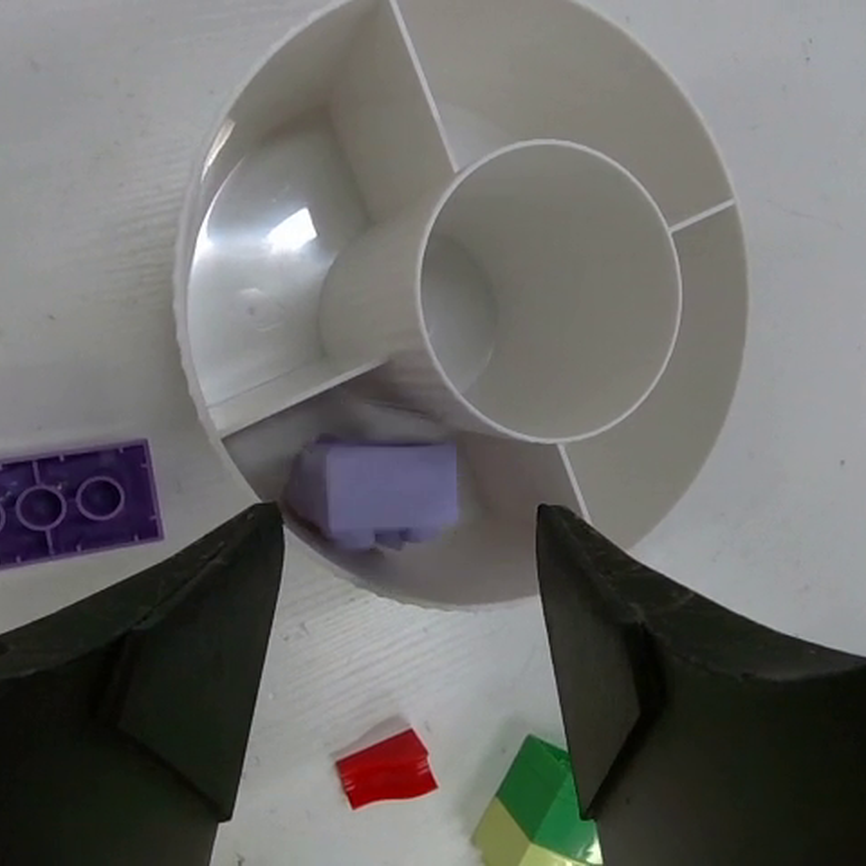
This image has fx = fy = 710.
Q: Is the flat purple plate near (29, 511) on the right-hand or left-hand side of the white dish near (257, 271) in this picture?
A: Left
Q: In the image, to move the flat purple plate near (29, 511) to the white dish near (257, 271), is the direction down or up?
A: Up
